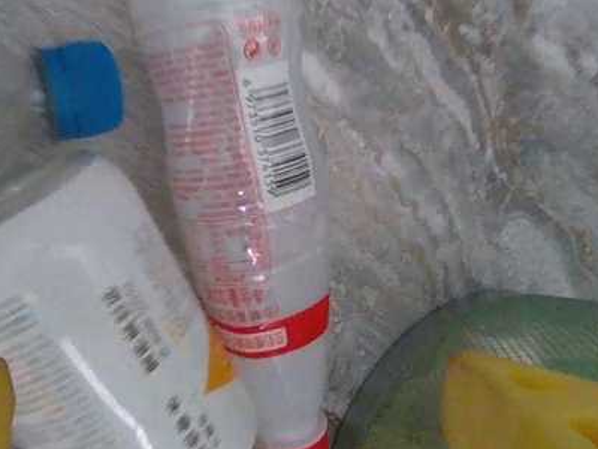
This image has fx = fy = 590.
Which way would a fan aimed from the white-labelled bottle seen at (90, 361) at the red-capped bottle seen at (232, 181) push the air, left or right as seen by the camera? right
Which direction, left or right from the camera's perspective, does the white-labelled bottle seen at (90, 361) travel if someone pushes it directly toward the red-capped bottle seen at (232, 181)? right
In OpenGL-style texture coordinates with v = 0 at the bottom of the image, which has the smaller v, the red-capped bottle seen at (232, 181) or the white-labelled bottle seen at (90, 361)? the white-labelled bottle
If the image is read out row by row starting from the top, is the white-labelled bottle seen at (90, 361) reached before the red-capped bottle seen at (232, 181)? no
